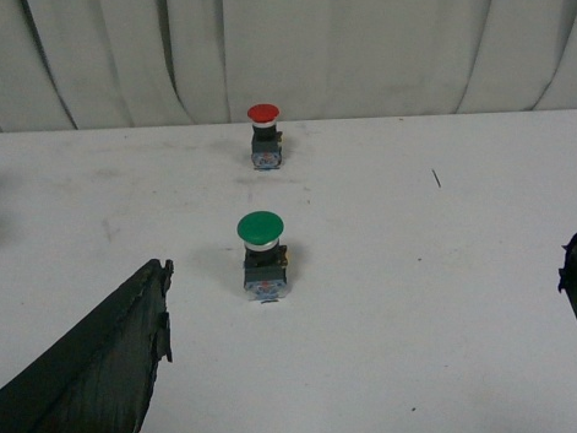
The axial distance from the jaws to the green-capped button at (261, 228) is 23.9 cm.
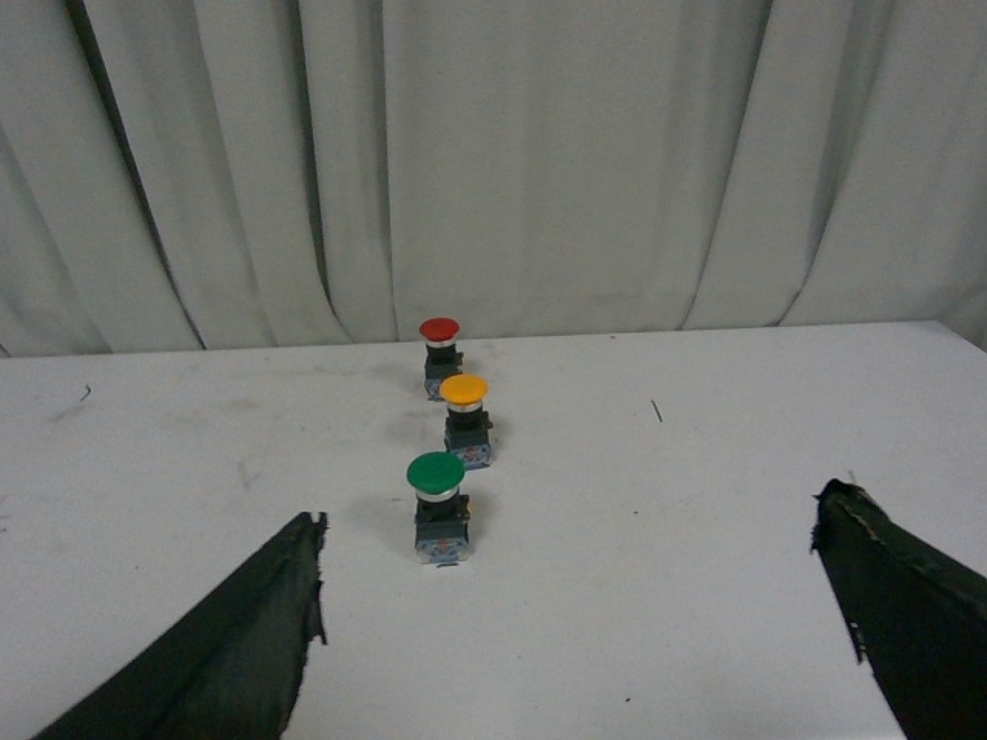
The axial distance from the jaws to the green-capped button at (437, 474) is 24.0 cm.
